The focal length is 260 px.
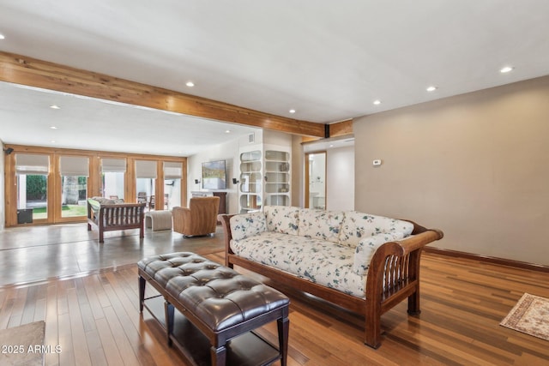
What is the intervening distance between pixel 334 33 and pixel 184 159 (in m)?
9.45

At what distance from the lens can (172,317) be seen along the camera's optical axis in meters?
1.87

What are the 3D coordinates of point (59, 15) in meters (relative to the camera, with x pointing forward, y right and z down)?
(2.02, -1.66, -1.29)

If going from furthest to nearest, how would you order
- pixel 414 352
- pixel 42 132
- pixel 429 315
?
1. pixel 42 132
2. pixel 429 315
3. pixel 414 352

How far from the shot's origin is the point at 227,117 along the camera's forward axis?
433 cm

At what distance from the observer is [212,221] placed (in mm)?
5809

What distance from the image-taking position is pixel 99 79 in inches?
122

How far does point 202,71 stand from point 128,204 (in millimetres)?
3715

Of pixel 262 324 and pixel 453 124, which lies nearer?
pixel 262 324

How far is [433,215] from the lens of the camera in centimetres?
426

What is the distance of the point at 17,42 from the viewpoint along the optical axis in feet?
7.92

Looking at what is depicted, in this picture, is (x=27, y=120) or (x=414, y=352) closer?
(x=414, y=352)

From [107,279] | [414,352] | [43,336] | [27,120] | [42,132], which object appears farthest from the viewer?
[42,132]

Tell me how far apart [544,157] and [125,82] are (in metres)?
5.41

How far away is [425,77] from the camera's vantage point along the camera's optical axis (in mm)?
3314

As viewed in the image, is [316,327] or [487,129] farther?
[487,129]

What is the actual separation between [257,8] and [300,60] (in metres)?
0.94

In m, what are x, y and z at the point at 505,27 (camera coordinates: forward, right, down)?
(2.25, 1.98, -1.33)

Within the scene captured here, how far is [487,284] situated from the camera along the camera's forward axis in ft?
9.85

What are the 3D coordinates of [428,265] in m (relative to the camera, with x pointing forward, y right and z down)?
(3.71, 2.17, 1.16)

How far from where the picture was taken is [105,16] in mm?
2033

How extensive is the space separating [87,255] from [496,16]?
5762 millimetres

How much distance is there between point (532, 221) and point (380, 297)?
9.97 ft
